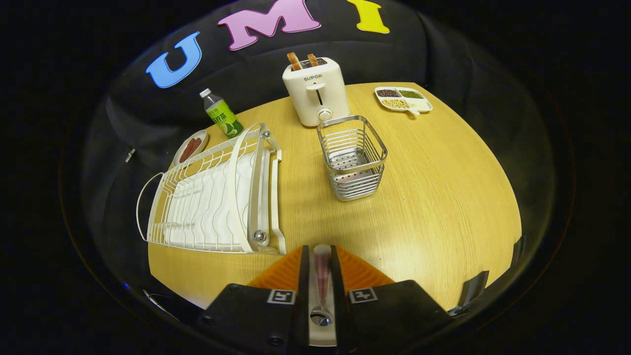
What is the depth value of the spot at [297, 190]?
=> It's roughly 28.4 cm from the lens.
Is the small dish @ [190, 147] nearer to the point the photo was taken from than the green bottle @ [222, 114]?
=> No
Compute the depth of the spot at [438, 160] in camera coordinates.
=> Somewhere near 24.7 cm.
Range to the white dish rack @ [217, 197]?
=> Its depth is about 31.5 cm.
